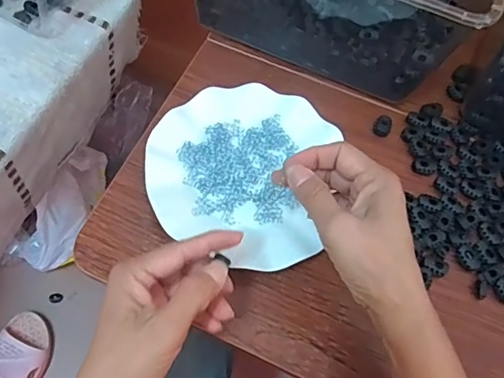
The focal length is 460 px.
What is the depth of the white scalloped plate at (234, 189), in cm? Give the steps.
Opposite edges: (147, 139), (343, 139)
Actual size ≈ 18.4 cm
Size in the image = 343 − 147 = 196 px
Depth = focal length × actual size / size in the image = 460 × 18.4 / 196 = 43.2 cm
